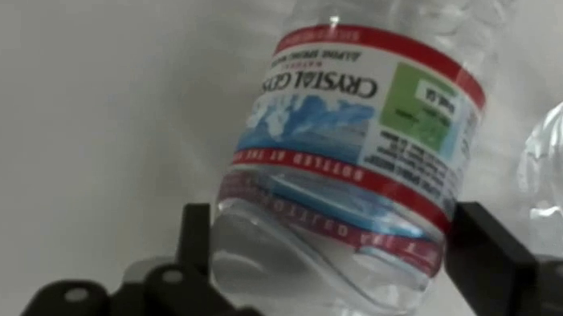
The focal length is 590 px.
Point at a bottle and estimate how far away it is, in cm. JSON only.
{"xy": [336, 199], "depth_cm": 13.8}
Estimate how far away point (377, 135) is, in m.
0.140
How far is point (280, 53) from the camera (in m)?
0.169
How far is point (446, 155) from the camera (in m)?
0.147
